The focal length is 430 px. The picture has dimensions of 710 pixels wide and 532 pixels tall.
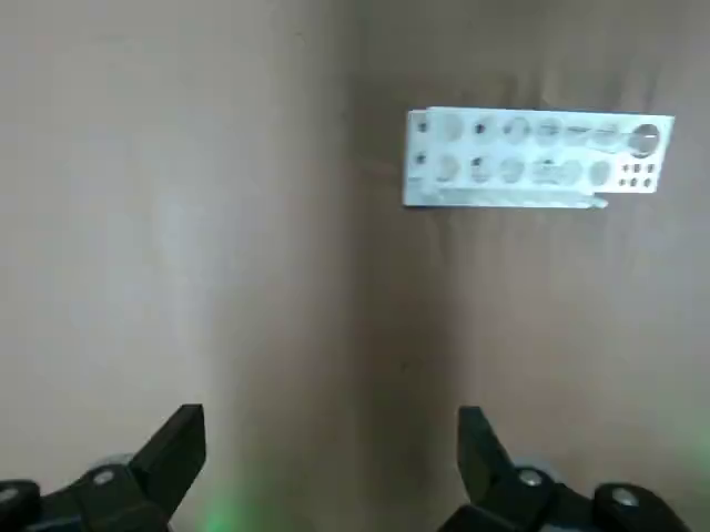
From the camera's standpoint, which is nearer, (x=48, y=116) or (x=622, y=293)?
(x=48, y=116)

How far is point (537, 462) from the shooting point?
2.039ft

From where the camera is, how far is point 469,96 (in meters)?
0.451

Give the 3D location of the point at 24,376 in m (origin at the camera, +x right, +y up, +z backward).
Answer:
(-0.403, -0.126, -0.517)

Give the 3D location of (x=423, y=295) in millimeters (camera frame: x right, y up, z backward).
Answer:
(80, -28, -522)

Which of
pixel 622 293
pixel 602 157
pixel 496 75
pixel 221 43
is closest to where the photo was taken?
pixel 602 157

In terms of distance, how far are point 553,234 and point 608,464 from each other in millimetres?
382

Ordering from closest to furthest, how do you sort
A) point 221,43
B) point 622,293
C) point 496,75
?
point 221,43, point 496,75, point 622,293

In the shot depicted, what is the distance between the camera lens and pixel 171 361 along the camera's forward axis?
0.526m

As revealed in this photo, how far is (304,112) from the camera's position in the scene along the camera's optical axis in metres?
0.444

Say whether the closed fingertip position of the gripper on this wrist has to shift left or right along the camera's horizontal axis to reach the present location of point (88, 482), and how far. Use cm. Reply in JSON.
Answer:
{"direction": "left", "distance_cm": 5.2}

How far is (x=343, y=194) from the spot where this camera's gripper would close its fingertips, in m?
0.346

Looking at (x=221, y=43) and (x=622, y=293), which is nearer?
(x=221, y=43)

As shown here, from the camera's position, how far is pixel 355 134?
454 mm

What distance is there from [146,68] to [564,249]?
0.497 metres

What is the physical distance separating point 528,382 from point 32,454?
65.8 centimetres

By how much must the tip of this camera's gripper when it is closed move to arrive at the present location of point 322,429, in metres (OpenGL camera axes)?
(-0.038, -0.160, -0.418)

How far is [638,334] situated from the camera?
563mm

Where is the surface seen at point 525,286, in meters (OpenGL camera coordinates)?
(0.207, -0.018, -0.528)

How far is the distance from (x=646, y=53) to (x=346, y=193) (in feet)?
1.142

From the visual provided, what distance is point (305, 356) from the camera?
0.537 meters

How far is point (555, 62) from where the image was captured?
446mm

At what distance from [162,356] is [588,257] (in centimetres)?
53.3

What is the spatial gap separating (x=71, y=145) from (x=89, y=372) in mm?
270

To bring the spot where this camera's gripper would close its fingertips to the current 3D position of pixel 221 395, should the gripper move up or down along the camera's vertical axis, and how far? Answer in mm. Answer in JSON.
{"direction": "down", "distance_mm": 106}

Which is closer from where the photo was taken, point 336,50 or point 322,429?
point 336,50

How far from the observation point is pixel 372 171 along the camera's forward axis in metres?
0.468
